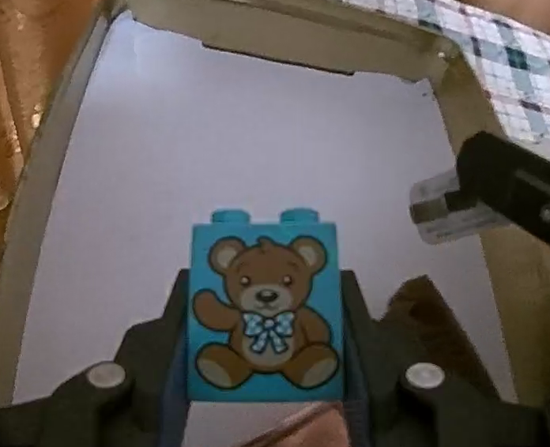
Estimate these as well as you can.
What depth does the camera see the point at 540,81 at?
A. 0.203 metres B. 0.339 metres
B.
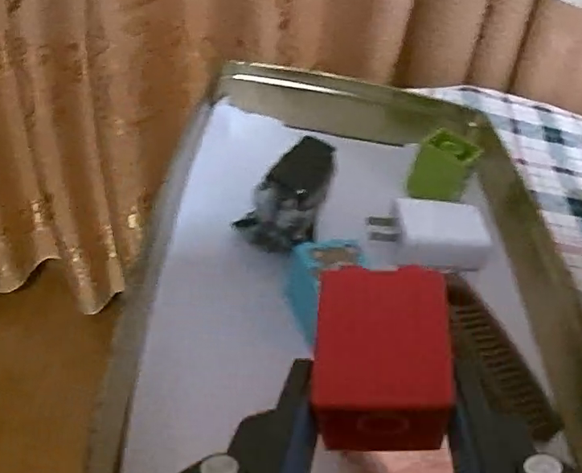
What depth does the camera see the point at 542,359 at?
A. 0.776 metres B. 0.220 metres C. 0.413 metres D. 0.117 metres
B.
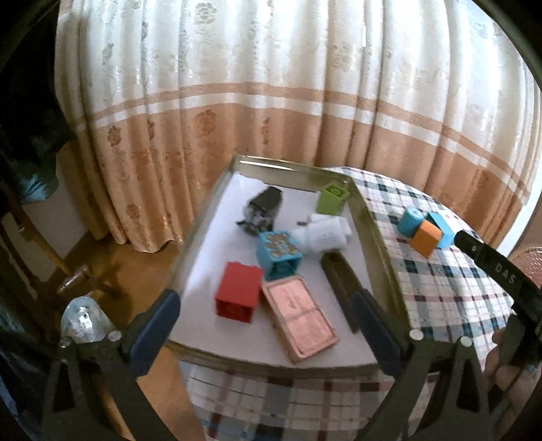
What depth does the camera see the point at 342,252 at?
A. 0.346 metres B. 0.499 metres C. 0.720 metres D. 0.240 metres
D.
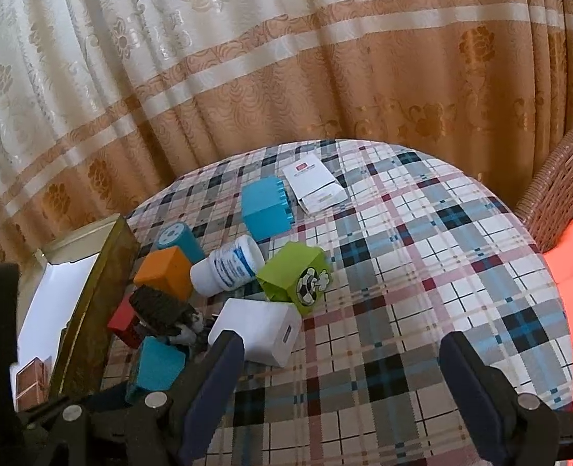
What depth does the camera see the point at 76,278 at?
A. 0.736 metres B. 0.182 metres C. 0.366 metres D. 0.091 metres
C.
